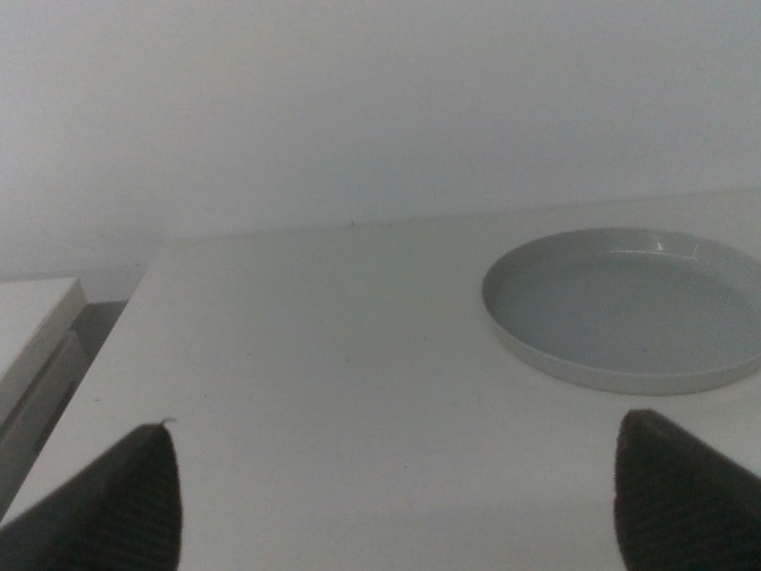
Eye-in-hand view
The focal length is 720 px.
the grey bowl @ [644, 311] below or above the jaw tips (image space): Above.
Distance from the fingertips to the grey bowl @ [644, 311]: 404 millimetres.
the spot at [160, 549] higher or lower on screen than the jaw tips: Lower.
